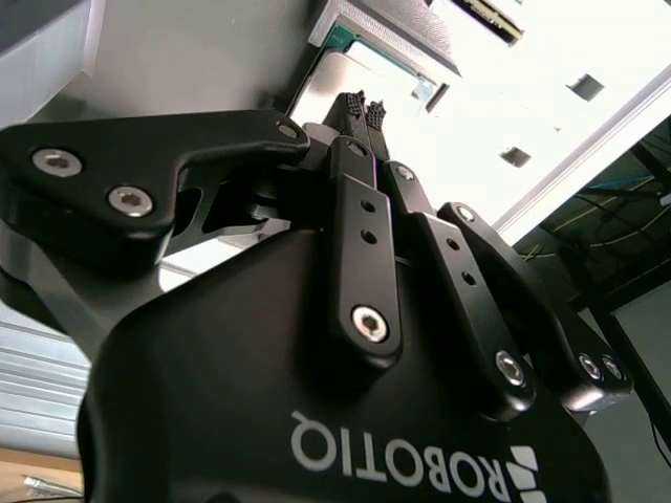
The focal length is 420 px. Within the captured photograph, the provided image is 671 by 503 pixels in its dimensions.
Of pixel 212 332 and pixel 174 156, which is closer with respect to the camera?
pixel 212 332

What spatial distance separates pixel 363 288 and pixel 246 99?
0.415 ft

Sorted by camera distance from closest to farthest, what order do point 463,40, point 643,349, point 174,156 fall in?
point 174,156 < point 463,40 < point 643,349

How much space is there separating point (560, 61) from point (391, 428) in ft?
0.536

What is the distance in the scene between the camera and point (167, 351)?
0.202 ft

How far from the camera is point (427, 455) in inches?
2.66

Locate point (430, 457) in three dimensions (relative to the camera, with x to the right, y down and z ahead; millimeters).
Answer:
(16, 34, 67)

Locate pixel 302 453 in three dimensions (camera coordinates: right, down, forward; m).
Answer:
(-0.004, 0.029, 0.059)

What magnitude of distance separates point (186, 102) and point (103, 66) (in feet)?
0.110

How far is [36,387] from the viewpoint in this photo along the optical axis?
0.356 meters

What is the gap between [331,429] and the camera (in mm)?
64

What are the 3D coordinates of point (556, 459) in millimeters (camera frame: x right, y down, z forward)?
(42, 40, 78)

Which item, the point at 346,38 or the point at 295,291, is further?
the point at 346,38

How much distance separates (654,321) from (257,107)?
1410mm

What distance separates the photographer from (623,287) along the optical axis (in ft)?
4.331

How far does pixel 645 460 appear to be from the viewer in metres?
1.110

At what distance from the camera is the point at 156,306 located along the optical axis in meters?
0.067

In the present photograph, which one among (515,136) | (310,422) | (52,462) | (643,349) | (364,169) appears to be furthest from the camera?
(643,349)

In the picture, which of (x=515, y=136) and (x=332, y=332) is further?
(x=515, y=136)

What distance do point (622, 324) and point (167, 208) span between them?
4.940 feet

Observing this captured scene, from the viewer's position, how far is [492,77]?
0.560 ft

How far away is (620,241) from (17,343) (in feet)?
4.941

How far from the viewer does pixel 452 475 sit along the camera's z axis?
0.220ft
